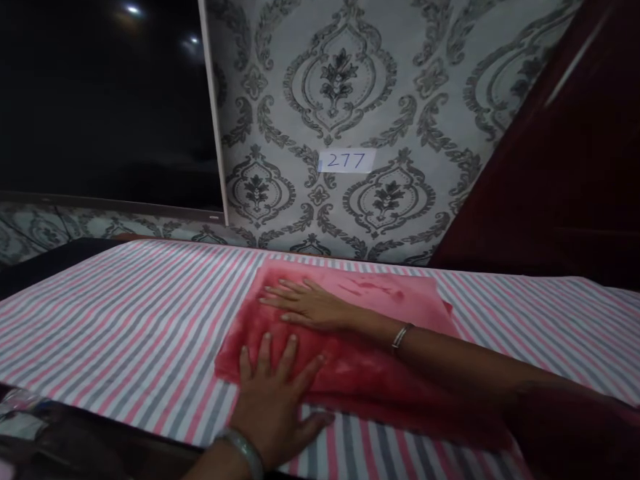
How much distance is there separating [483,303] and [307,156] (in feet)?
1.95

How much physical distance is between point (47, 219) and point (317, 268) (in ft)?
3.57

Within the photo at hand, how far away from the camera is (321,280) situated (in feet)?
1.67

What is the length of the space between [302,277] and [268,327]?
15.0cm

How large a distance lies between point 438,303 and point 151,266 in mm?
668

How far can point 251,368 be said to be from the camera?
33.5 cm

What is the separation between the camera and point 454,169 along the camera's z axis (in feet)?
2.00

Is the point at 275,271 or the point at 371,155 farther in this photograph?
the point at 371,155

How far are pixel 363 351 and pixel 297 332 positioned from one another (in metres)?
0.10

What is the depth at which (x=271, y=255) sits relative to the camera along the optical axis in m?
0.68

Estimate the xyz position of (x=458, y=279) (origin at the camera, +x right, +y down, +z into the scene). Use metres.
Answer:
(0.342, 0.129, 0.688)

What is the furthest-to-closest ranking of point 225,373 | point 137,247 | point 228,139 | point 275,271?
point 137,247 > point 228,139 > point 275,271 > point 225,373

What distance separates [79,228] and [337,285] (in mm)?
1012

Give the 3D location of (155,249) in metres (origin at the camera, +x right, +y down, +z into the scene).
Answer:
(-0.501, 0.039, 0.630)

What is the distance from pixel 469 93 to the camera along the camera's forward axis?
1.657ft

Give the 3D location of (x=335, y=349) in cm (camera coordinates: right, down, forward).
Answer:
(2.0, 21.5, 37.0)

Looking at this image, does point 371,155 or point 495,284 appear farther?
point 495,284

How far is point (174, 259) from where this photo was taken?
59.5 centimetres

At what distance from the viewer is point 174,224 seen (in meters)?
0.72

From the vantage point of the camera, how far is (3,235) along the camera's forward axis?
0.82 meters

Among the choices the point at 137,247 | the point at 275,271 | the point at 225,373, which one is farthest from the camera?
the point at 137,247

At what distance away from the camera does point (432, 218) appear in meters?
0.70

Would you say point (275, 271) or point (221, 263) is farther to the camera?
point (221, 263)
